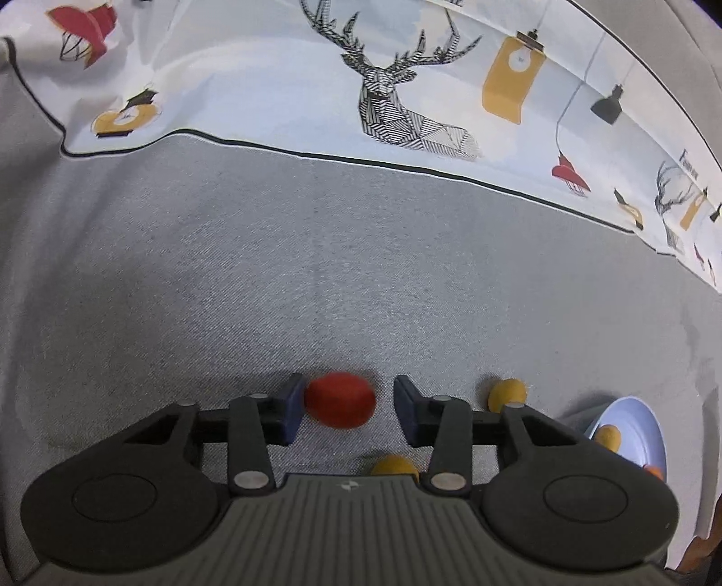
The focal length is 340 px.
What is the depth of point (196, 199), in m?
0.186
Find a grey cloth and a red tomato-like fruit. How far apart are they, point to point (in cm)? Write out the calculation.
Grey cloth: at (184, 267), depth: about 17.2 cm
Red tomato-like fruit: at (342, 399), depth: about 14.0 cm
Offset across the image: about 10.9 cm
Depth offset = 17.2 - 14.0 = 3.2 cm
Total distance = sqrt(offset across the image^2 + depth offset^2) = sqrt(10.9^2 + 3.2^2) = 11.4 cm
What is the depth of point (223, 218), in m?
0.189
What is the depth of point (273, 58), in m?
0.252
